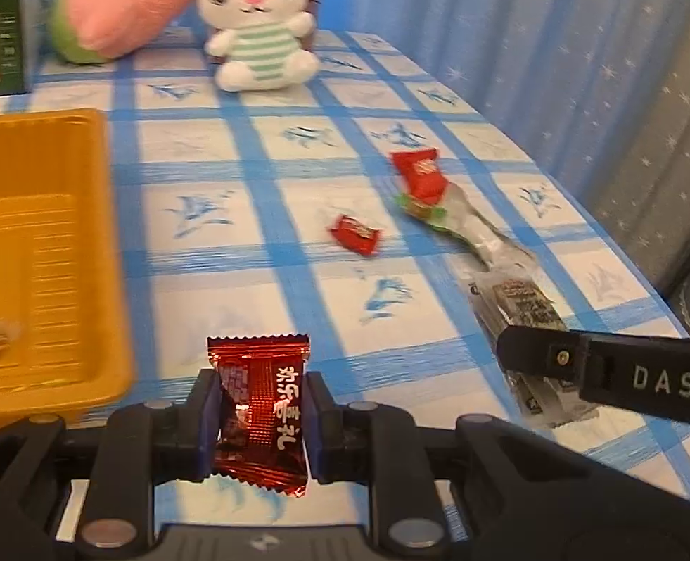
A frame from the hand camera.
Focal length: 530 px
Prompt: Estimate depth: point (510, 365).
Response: Roughly 20.3 cm.

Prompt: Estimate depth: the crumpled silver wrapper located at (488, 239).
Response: Roughly 42.9 cm.

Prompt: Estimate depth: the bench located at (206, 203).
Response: Roughly 41.7 cm.

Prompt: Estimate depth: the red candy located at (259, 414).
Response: Roughly 14.4 cm.

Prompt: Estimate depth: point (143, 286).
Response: Roughly 34.0 cm.

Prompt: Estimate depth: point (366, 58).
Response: Roughly 74.9 cm.

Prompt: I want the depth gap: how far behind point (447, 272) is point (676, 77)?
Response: The gap is 57.0 cm.

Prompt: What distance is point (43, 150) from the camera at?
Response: Its depth is about 35.7 cm.

